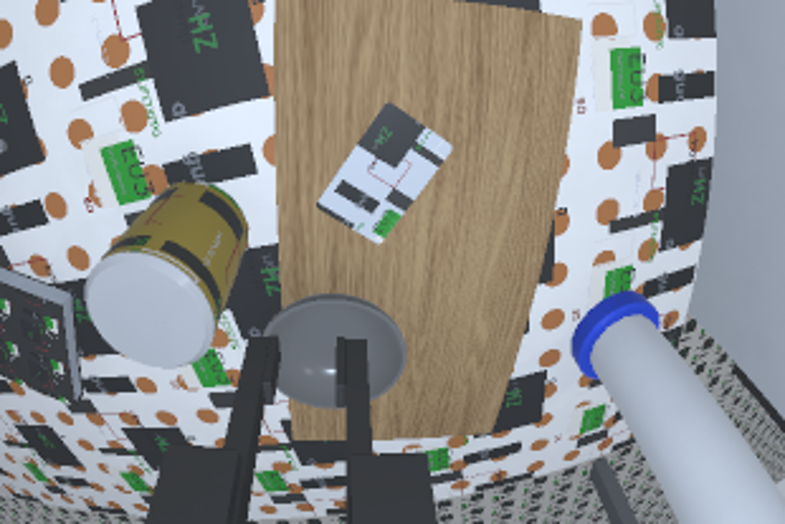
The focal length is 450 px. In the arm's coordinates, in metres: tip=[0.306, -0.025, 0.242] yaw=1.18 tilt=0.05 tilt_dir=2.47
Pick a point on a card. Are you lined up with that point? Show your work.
Card: pixel (383, 173)
Spot straight below the gripper: (324, 162)
Gap right in the picture ~ 0.039 m
Gap up in the picture ~ -0.007 m
Picture right, in the arm's axes = (cos(yaw), sin(yaw)) = (cos(1.18), sin(1.18)) = (0.381, 0.925)
Picture up, in the arm's axes = (-sin(yaw), cos(yaw)) = (-0.925, 0.381)
Move = gap right * picture right + gap up * picture up = 0.039 * (0.381, 0.925) + (-0.007) * (-0.925, 0.381) = (0.021, 0.033) m
New position = tip + move = (0.306, -0.025) + (0.021, 0.033) = (0.327, 0.008) m
Distance to move = sqrt(0.021**2 + 0.033**2) = 0.039 m
Lined up (within 0.02 m)? 0.039 >= 0.02, so no
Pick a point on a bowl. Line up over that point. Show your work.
Bowl: pixel (317, 345)
Spot straight below the gripper: (324, 162)
Gap right in the picture ~ -0.008 m
Gap up in the picture ~ -0.149 m
Picture right, in the arm's axes = (cos(yaw), sin(yaw)) = (cos(1.18), sin(1.18)) = (0.381, 0.925)
Picture up, in the arm's axes = (-sin(yaw), cos(yaw)) = (-0.925, 0.381)
Move = gap right * picture right + gap up * picture up = -0.008 * (0.381, 0.925) + (-0.149) * (-0.925, 0.381) = (0.135, -0.064) m
New position = tip + move = (0.306, -0.025) + (0.135, -0.064) = (0.441, -0.089) m
Distance to move = sqrt(0.135**2 + (-0.064)**2) = 0.149 m
Lined up already (within 0.02 m)? 0.149 >= 0.02, so no
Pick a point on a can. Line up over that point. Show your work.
Can: pixel (170, 277)
Spot straight below the gripper: (324, 162)
Gap right in the picture ~ -0.070 m
Gap up in the picture ~ -0.021 m
Picture right, in the arm's axes = (cos(yaw), sin(yaw)) = (cos(1.18), sin(1.18)) = (0.381, 0.925)
Picture up, in the arm's axes = (-sin(yaw), cos(yaw)) = (-0.925, 0.381)
Move = gap right * picture right + gap up * picture up = -0.070 * (0.381, 0.925) + (-0.021) * (-0.925, 0.381) = (-0.007, -0.073) m
New position = tip + move = (0.306, -0.025) + (-0.007, -0.073) = (0.299, -0.098) m
Distance to move = sqrt((-0.007)**2 + (-0.073)**2) = 0.073 m
Lined up already (within 0.02 m)? 0.073 >= 0.02, so no
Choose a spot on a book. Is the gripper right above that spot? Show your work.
Book: pixel (1, 320)
Spot straight below the gripper: (324, 162)
Gap right in the picture ~ -0.303 m
Gap up in the picture ~ -0.134 m
Picture right, in the arm's axes = (cos(yaw), sin(yaw)) = (cos(1.18), sin(1.18)) = (0.381, 0.925)
Picture up, in the arm's axes = (-sin(yaw), cos(yaw)) = (-0.925, 0.381)
Move = gap right * picture right + gap up * picture up = -0.303 * (0.381, 0.925) + (-0.134) * (-0.925, 0.381) = (0.009, -0.331) m
New position = tip + move = (0.306, -0.025) + (0.009, -0.331) = (0.315, -0.356) m
Distance to move = sqrt(0.009**2 + (-0.331)**2) = 0.331 m
Lined up (within 0.02 m)? 0.331 >= 0.02, so no
